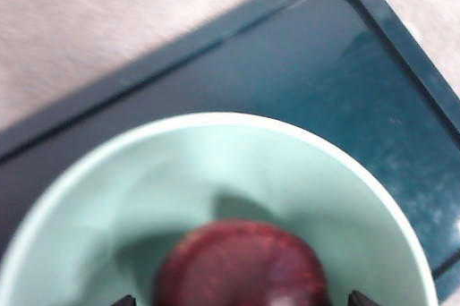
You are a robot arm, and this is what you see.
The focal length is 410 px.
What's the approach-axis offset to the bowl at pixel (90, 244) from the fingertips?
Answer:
0.8in
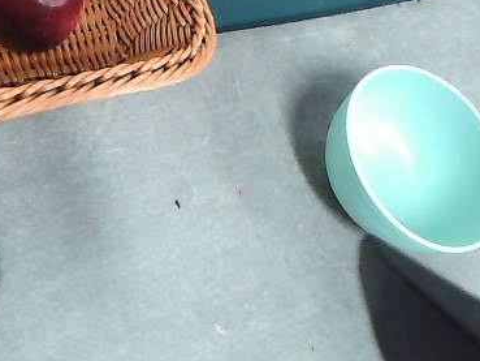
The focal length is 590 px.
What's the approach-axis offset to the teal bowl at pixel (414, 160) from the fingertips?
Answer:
11.4in
